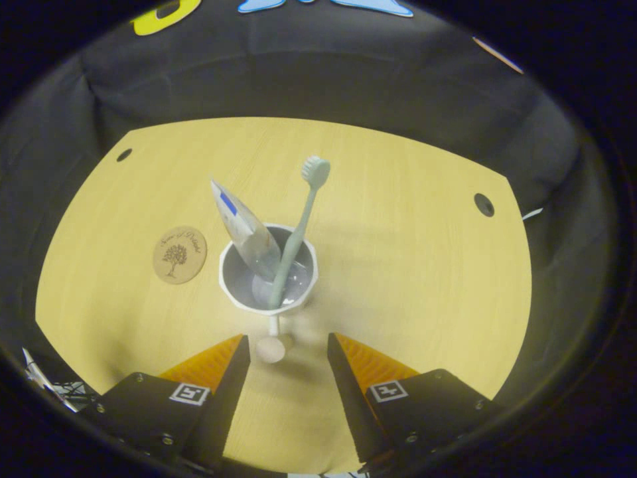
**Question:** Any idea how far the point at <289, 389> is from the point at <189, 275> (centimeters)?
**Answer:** 20.3 cm

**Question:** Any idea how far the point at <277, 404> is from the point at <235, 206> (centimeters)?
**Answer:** 24.8 cm

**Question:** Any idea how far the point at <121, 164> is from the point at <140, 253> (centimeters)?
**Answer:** 33.4 cm

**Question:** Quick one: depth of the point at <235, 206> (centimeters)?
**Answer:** 9.9 cm

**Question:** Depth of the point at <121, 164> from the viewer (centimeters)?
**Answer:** 32.8 cm

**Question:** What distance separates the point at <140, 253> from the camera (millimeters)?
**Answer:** 240 mm

